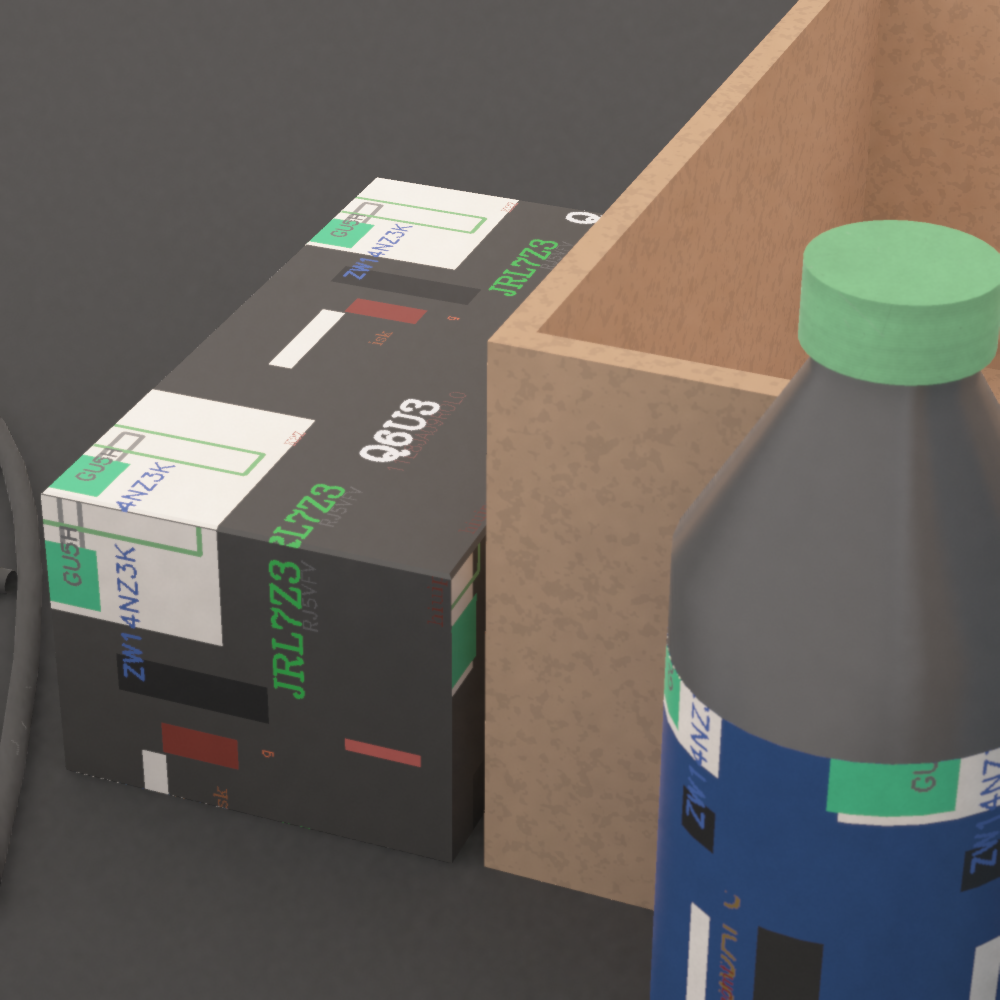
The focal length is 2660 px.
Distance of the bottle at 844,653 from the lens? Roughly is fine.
396 millimetres
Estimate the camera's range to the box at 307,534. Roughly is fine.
522 millimetres
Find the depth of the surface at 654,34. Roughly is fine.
963 millimetres
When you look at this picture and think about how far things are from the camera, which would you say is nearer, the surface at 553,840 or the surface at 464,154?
the surface at 553,840
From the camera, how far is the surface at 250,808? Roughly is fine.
556 millimetres
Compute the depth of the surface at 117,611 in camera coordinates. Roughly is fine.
544 millimetres
